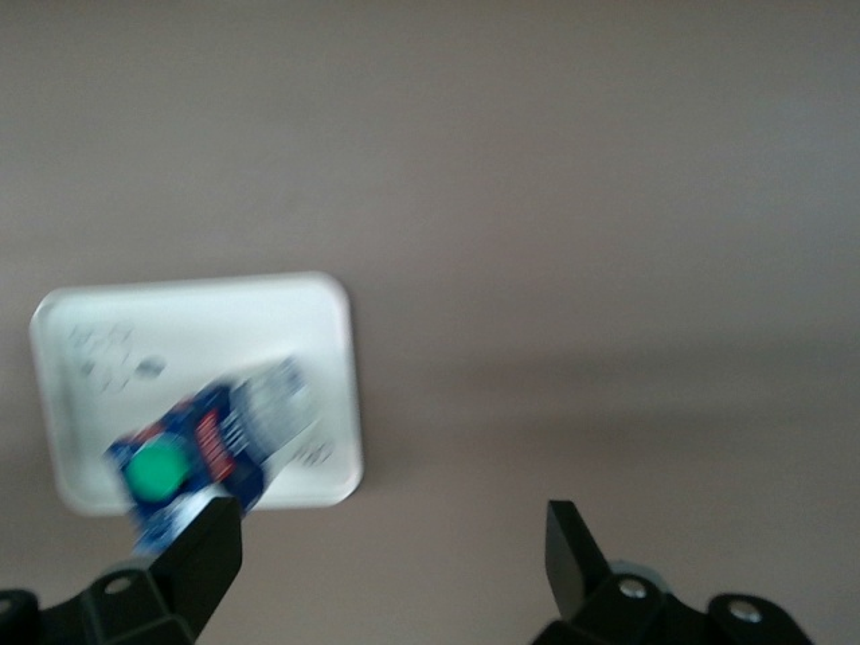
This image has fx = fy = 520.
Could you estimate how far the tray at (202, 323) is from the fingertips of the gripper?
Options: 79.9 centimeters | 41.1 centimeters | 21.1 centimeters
41.1 centimeters
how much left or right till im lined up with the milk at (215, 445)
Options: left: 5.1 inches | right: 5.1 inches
left: 5.1 inches
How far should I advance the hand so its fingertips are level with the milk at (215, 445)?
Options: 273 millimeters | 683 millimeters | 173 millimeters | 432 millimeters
173 millimeters
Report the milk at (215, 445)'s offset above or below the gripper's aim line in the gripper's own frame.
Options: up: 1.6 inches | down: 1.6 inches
down: 1.6 inches
